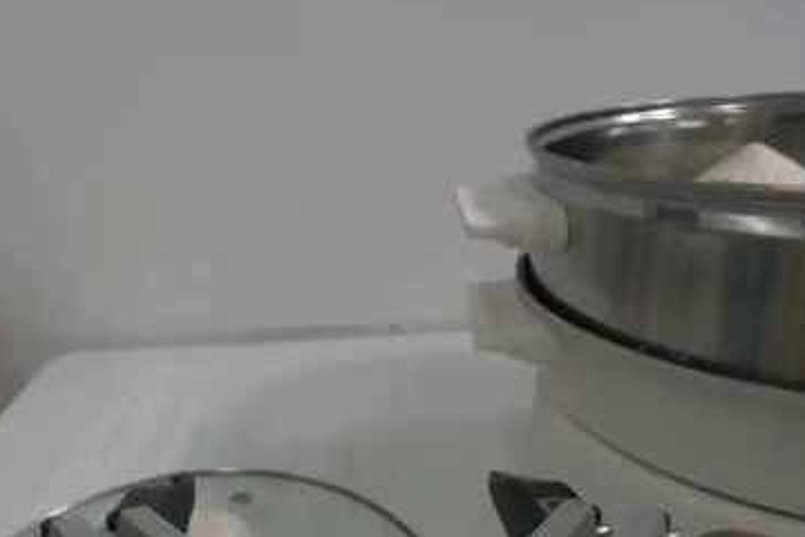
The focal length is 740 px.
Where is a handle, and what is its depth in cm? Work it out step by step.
Position in the image: (510, 215)
Edge pixels: (459, 213), (564, 213)
Apparent size = 564 - 459 = 105 px
Physical size ≈ 4.9 cm
Distance from the camera = focal length * physical size / apparent size = 740 * 4.9 / 105 = 34.5 cm
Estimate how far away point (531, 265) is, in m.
0.38
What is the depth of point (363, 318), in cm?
71.5
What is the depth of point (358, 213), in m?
0.68
